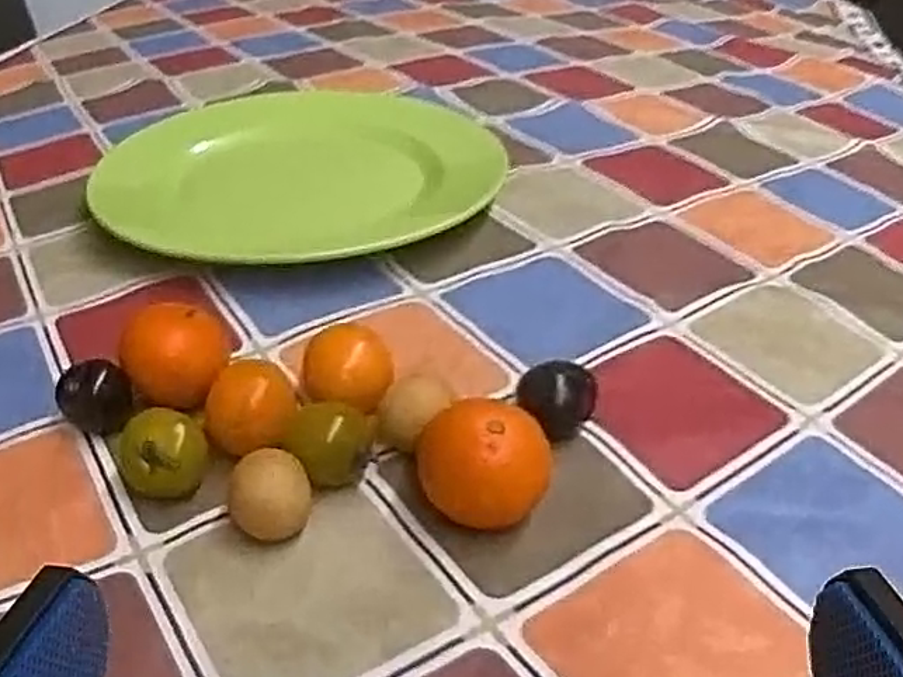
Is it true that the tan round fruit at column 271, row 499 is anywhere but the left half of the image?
No.
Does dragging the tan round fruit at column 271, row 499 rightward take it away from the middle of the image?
No.
